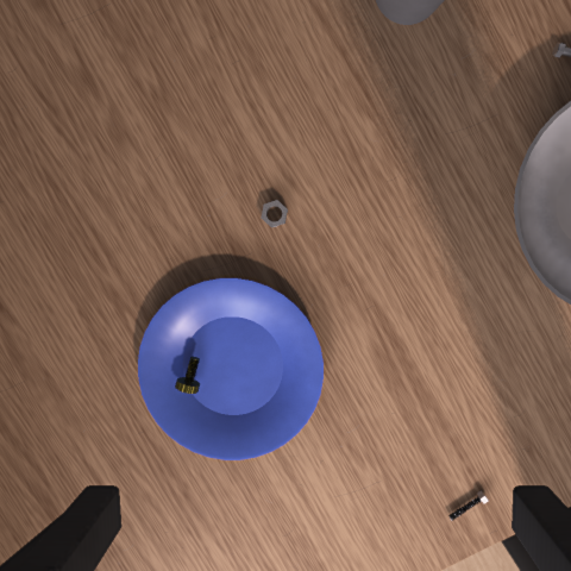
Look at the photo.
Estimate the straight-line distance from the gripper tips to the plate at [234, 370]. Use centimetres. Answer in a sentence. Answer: The gap is 28.9 cm.
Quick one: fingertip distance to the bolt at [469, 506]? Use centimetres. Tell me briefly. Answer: Estimated at 34.8 cm.
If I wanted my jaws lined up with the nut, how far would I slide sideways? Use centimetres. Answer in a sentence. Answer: I'd say 3.6 cm to the left.
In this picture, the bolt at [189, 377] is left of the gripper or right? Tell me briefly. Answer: left
